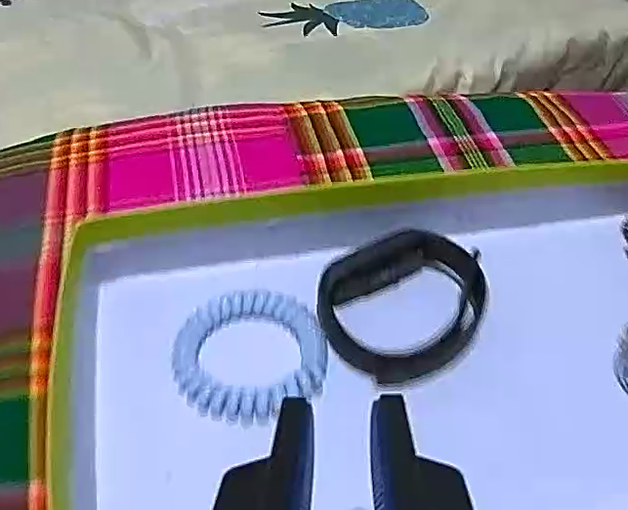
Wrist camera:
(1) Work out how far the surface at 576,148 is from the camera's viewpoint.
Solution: 12.2 inches
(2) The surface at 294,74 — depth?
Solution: 19.1 inches
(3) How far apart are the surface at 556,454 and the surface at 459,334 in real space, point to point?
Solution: 2.2 inches
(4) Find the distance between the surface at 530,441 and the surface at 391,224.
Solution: 4.1 inches
